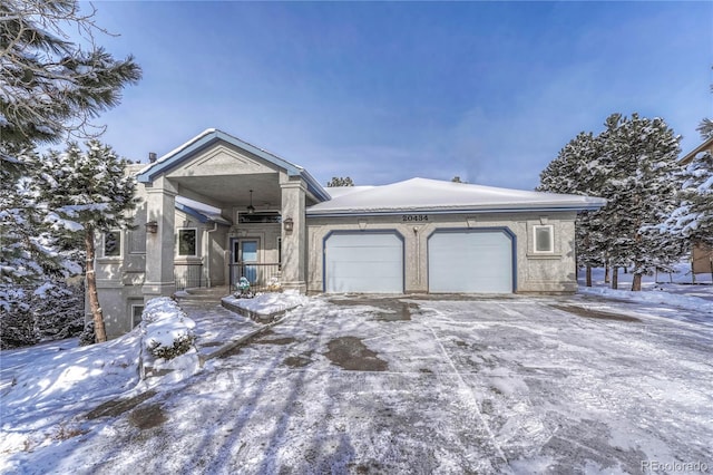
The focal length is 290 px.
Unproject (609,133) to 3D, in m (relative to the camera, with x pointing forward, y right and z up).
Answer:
(16.61, 14.29, 5.87)

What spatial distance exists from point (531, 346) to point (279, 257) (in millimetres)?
10785

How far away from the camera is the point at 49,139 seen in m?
5.03

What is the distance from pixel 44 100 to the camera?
3740mm

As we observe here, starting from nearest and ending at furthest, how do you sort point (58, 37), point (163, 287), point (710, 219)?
point (58, 37) < point (710, 219) < point (163, 287)

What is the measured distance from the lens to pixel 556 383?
10.4 ft

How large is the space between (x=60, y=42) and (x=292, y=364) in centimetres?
557

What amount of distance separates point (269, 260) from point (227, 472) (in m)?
11.9

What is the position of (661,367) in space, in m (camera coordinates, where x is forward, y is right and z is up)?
(3.62, 3.74, -1.59)

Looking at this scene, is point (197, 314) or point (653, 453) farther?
point (197, 314)

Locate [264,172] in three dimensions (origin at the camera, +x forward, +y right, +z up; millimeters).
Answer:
(9164, -2859, 2027)

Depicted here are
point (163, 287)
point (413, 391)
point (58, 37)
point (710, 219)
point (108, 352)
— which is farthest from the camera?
point (163, 287)

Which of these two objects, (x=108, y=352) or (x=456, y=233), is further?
(x=456, y=233)

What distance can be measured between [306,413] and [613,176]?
1883 cm

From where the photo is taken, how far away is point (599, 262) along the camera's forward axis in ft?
53.4

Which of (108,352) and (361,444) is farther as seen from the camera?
(108,352)

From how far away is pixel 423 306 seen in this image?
25.9ft

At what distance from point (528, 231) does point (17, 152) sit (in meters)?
13.6

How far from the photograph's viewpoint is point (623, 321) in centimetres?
602

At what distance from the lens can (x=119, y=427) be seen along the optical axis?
2461 mm

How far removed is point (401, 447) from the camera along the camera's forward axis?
214 cm

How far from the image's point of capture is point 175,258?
1221 cm

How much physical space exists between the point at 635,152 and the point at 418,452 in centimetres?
1974
